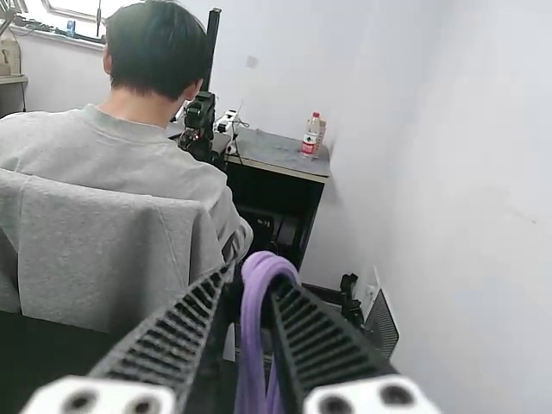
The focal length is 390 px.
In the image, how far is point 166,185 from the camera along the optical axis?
68.5 centimetres

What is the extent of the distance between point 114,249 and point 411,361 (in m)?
0.93

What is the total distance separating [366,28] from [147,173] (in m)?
1.54

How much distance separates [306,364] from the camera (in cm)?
8.6

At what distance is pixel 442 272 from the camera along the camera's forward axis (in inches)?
40.19

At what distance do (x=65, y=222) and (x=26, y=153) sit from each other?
0.463ft

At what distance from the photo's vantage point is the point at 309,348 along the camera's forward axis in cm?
9.0

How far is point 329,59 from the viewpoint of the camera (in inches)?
74.83

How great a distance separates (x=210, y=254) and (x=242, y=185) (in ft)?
4.21

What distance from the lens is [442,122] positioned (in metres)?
1.16

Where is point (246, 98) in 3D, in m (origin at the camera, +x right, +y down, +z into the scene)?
(-0.130, -0.537, 2.018)

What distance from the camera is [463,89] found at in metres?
1.05

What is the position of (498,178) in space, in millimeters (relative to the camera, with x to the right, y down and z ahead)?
(484, -50, 826)

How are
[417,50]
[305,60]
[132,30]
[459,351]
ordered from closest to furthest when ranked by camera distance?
[132,30] < [459,351] < [417,50] < [305,60]

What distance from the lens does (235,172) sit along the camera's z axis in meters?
1.90

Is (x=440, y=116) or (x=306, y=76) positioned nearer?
(x=440, y=116)

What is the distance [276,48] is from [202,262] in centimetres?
152.5

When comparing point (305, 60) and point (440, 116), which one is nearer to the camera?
point (440, 116)

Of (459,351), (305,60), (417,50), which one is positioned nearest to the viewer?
(459,351)

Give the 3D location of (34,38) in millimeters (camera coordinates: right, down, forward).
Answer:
(-1250, -861, 2040)

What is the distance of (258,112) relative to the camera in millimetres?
2039

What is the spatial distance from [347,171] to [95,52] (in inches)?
57.55

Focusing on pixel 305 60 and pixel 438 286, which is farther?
pixel 305 60
